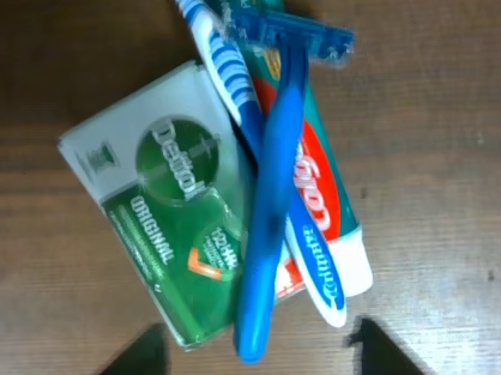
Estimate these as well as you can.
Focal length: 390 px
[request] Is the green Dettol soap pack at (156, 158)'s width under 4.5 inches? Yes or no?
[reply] yes
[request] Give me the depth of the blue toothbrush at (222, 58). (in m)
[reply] about 0.123 meters
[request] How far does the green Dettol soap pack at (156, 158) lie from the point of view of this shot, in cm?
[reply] about 12.4 centimeters
